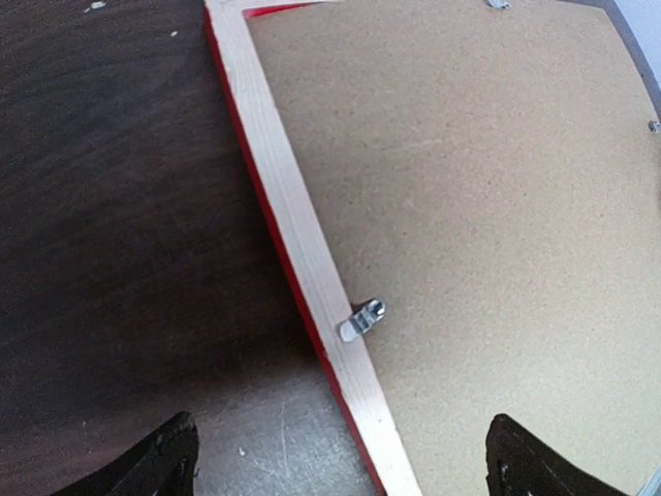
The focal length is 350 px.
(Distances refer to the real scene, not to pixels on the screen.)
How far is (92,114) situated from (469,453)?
24.6cm

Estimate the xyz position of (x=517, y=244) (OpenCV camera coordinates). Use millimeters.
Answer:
(94, -7, 166)

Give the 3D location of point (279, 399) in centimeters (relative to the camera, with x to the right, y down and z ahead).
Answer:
(-2.6, 6.0, 13.9)

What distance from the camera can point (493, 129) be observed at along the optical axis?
0.556 ft

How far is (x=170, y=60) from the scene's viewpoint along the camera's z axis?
0.440ft

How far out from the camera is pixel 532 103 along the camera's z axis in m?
0.181

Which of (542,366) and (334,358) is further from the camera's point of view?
(542,366)

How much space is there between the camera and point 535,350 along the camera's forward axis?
0.164 meters

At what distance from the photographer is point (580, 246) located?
6.97 inches

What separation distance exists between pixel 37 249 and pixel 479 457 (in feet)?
0.770

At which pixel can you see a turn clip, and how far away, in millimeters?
[362, 319], 137 millimeters

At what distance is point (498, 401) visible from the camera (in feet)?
0.517

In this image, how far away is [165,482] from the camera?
0.247 feet

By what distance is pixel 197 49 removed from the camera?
0.139 metres

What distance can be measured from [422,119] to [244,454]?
17.7cm

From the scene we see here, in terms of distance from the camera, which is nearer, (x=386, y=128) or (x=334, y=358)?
(x=334, y=358)

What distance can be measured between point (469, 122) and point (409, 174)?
51 millimetres

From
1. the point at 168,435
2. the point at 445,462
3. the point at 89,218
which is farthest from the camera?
the point at 445,462
